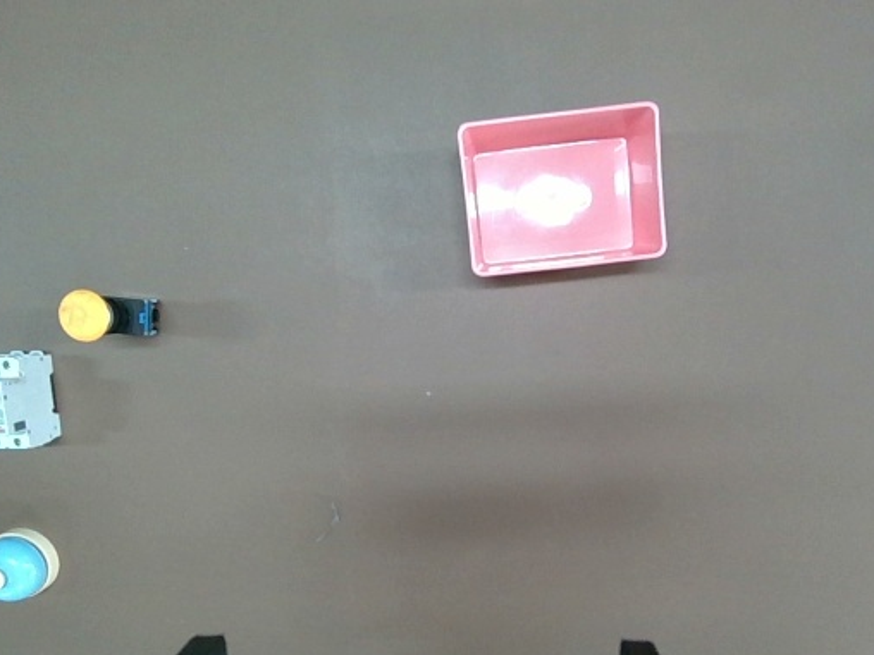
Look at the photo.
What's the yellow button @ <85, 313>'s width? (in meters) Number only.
0.039
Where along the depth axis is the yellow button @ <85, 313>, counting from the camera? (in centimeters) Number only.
49.2
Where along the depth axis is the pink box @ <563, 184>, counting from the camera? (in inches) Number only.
21.4
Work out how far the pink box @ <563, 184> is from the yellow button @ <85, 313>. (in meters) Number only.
0.384
